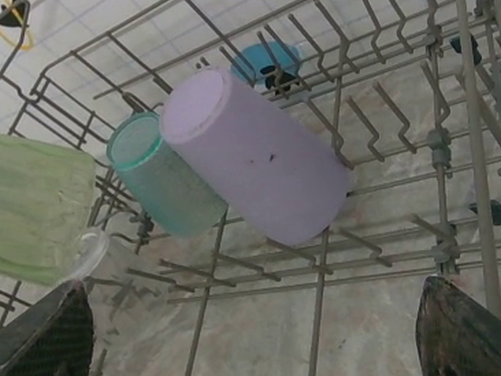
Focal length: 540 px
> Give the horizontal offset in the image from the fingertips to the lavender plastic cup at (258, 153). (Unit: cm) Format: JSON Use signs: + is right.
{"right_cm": 0.5}
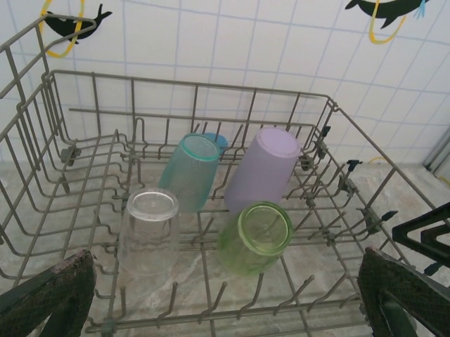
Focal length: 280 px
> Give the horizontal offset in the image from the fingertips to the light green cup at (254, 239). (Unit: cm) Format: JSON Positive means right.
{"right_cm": 3.3}
